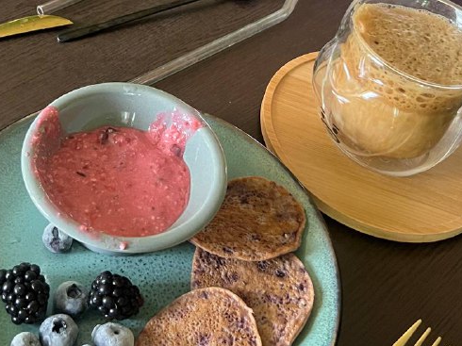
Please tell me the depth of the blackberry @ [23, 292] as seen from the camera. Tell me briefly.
The blackberry @ [23, 292] appears at a camera distance of 46.7 centimetres.
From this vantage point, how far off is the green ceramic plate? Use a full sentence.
Relative to the camera, the green ceramic plate sits at a depth of 51.1 centimetres.
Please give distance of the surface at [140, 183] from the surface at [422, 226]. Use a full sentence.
The straight-line distance between the surface at [140, 183] and the surface at [422, 226] is 17.6 centimetres.
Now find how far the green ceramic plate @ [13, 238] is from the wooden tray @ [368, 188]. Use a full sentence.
In the real scene, the wooden tray @ [368, 188] and the green ceramic plate @ [13, 238] are separated by 22.2 centimetres, point to point.
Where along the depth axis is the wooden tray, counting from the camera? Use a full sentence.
Measured from the camera, the wooden tray is 56.9 centimetres away.
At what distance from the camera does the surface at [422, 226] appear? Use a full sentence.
From where the picture was taken, the surface at [422, 226] is about 55.4 centimetres away.
